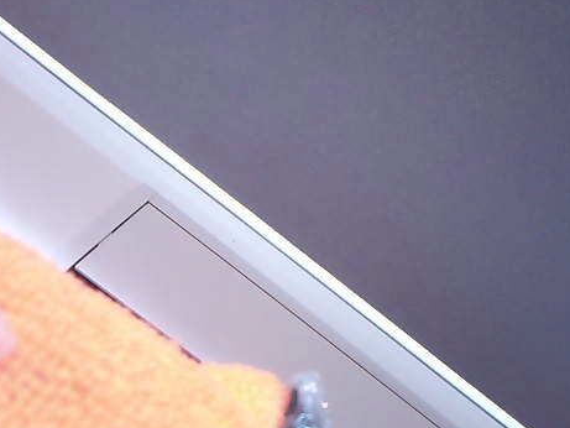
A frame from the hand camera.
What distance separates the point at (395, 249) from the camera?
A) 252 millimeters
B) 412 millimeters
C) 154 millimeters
B
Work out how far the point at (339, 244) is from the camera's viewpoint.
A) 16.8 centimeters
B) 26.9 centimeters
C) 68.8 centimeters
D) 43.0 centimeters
D
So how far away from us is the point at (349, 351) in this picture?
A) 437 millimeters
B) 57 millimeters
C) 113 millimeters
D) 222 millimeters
A
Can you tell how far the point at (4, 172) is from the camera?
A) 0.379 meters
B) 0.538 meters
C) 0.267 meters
A
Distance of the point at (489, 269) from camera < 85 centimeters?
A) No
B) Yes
B
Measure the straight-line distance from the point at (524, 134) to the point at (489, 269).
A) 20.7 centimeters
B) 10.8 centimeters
B
